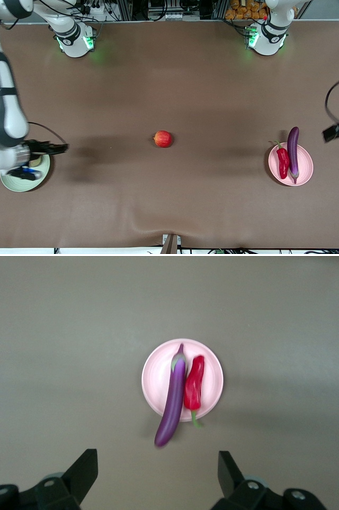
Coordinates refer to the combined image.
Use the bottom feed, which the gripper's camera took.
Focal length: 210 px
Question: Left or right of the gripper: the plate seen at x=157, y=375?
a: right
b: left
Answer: b

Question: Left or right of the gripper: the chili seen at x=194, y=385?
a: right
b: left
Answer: a

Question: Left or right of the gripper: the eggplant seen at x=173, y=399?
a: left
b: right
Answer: b

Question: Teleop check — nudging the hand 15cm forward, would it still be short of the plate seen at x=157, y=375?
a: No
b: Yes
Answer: b

